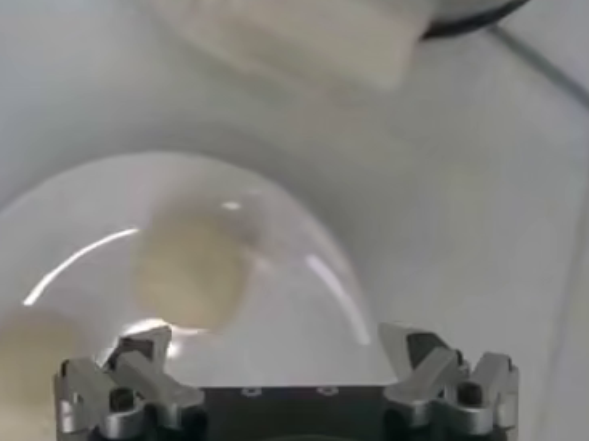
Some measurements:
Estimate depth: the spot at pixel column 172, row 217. 0.358 metres.
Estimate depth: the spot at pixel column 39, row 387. 0.339 metres.
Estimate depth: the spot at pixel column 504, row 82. 0.463 metres.
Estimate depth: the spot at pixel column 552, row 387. 0.486 metres.
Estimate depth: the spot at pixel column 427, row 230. 0.440 metres.
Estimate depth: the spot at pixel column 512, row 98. 0.466 metres.
